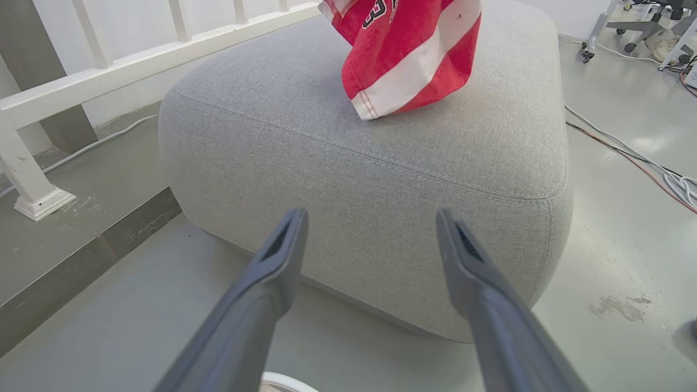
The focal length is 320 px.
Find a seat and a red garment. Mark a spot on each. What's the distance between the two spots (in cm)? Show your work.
Seat: at (400, 172), depth ≈ 31.9 cm
Red garment: at (414, 39), depth ≈ 30.5 cm
Gap in the image plane ≈ 12.7 cm
Depth gap = 31.9 − 30.5 = 1.4 cm
Straight-line distance = √(gap in the image plane² + depth gap²) = √(12.7² + 1.4²) = 12.8 cm
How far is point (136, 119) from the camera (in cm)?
78.0
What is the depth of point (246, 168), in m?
0.372
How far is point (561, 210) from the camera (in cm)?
31.6
